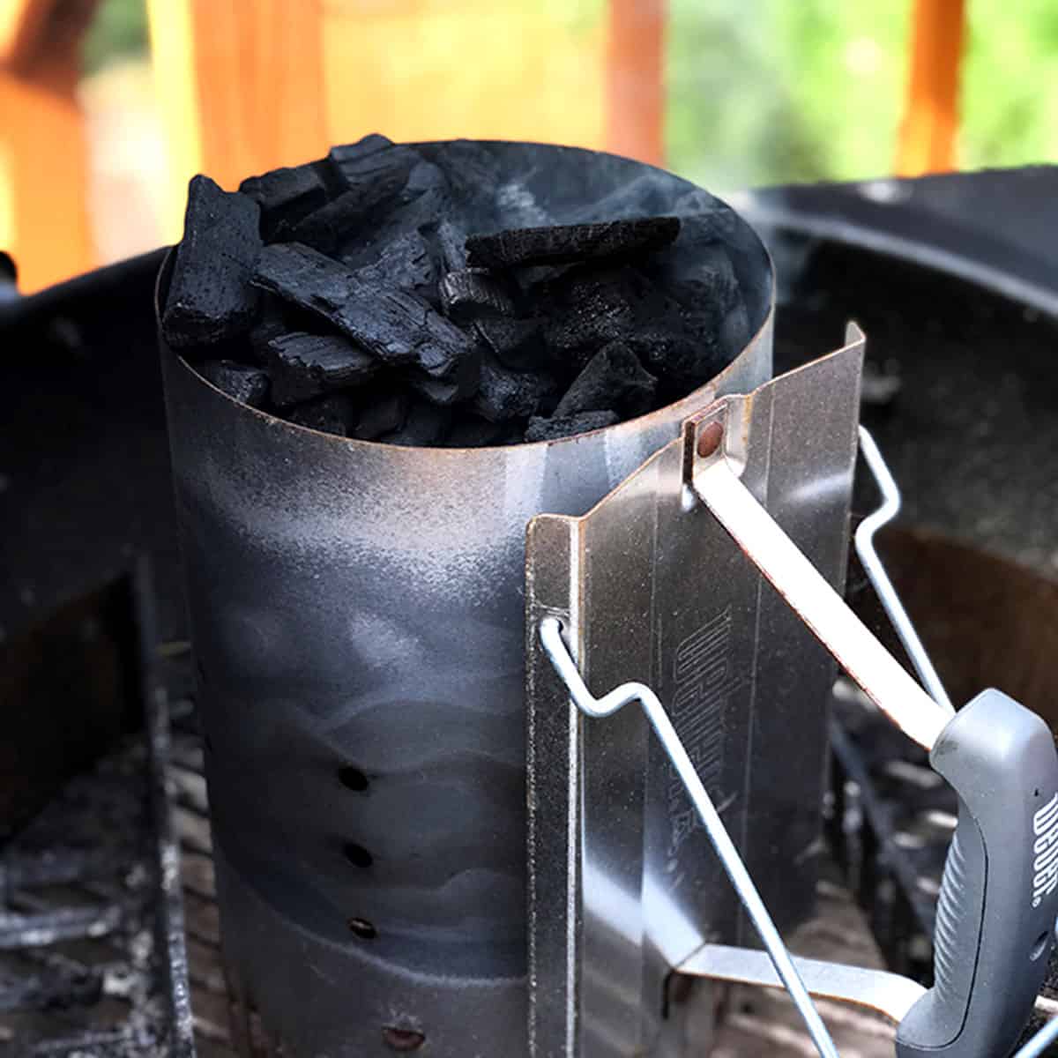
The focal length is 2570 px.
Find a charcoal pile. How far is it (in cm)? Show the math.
Pixel: (450, 300)
Edge pixels: (170, 282), (746, 312)
Size in pixels = sqrt((746 - 170)^2 + (312 - 282)^2) = 577 px
Actual size ≈ 17.7 cm
Distance from the camera = focal length * actual size / size in pixels = 2570 * 17.7 / 577 = 78.8 cm
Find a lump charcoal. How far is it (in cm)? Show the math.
Pixel: (366, 310)
Edge pixels: (260, 257), (465, 361)
Size in pixels = sqrt((465 - 260)^2 + (361 - 257)^2) = 230 px
Actual size ≈ 6.8 cm
Distance from the camera = focal length * actual size / size in pixels = 2570 * 6.8 / 230 = 76.0 cm
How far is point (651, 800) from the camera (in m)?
0.797
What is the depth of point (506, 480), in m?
0.734
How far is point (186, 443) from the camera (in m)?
0.783
